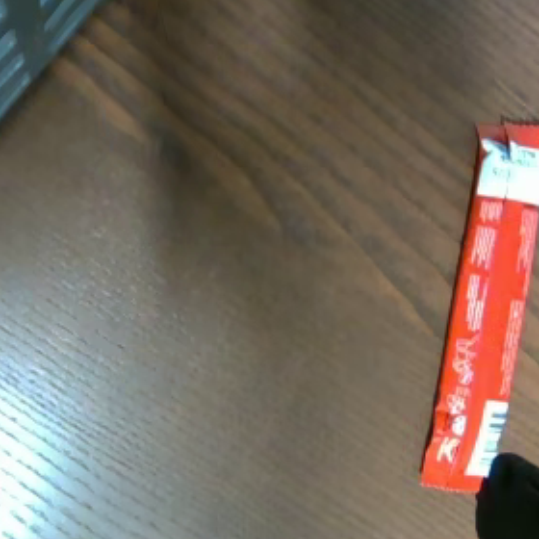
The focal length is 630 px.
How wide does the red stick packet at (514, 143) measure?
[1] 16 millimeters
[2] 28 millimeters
[2]
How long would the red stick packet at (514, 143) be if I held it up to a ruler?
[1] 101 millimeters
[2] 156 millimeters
[2]
